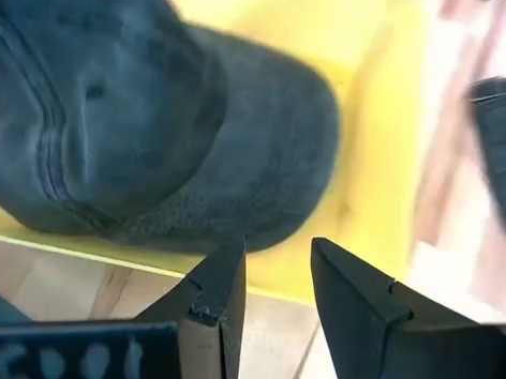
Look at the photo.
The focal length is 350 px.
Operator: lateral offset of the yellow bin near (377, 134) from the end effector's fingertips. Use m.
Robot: 0.079 m to the right
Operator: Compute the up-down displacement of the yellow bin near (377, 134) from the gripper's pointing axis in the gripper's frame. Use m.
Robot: 0.009 m up
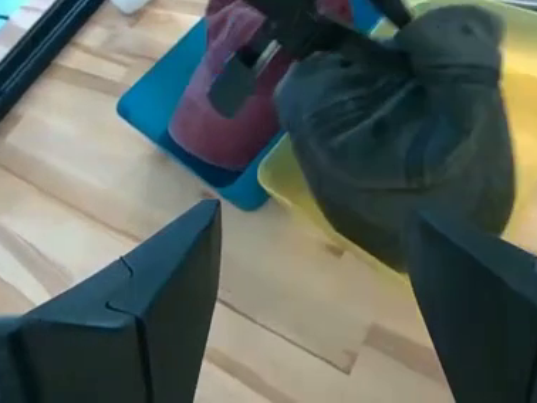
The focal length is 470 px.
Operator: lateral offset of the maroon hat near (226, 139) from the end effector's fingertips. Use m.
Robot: 0.061 m to the left
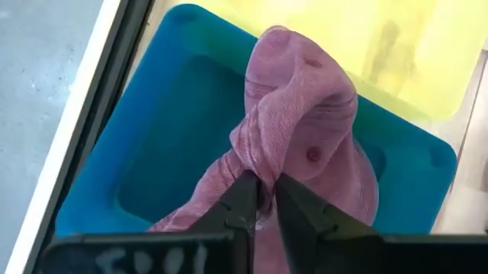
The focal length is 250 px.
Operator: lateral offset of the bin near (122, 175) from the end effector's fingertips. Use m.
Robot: 0.122 m to the left
